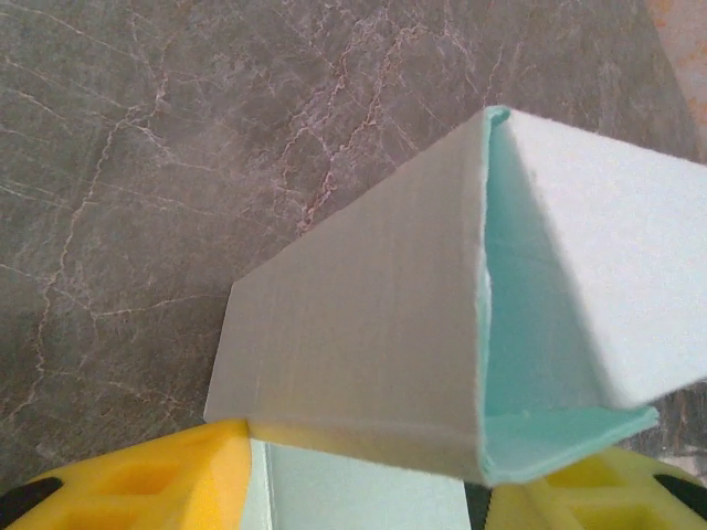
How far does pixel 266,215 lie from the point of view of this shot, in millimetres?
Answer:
146 mm.
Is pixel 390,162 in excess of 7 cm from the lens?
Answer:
yes
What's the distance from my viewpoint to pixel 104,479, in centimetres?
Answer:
It's roughly 6.5 cm from the lens.
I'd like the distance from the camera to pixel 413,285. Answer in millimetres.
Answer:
That's 60 mm.
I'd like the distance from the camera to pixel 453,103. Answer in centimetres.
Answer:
21.9 cm from the camera.
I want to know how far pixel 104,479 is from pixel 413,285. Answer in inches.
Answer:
Estimated: 2.1 in.
